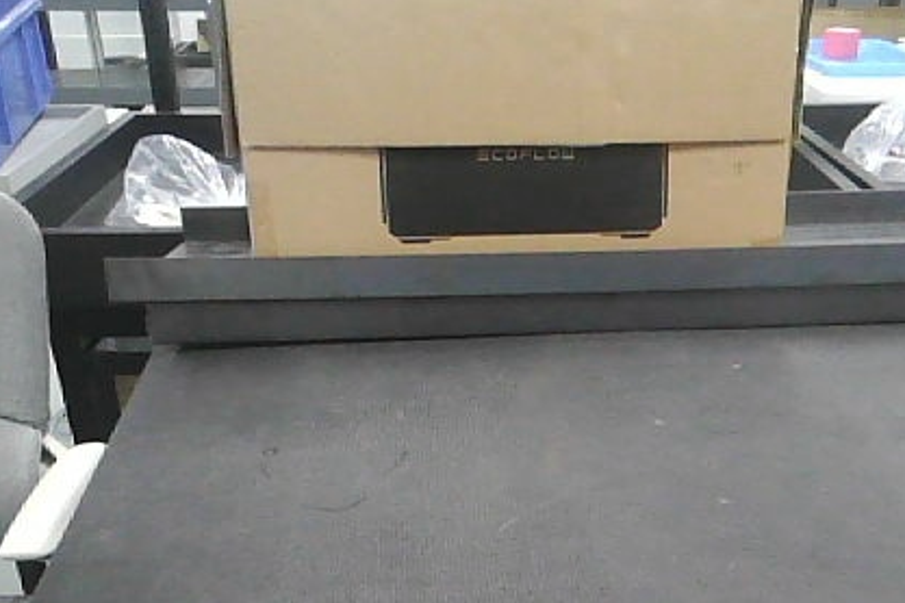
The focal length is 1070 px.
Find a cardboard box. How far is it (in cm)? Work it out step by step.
Position in the image: (426, 118)
Edge pixels: (237, 119), (793, 119)
Apparent size = 793 - 237 = 556 px
Actual size ~ 45.0 cm
Depth = focal length * actual size / apparent size = 1070 * 45.0 / 556 = 86.6 cm
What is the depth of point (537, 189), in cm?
88.8
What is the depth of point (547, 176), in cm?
88.5
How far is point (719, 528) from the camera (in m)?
0.677
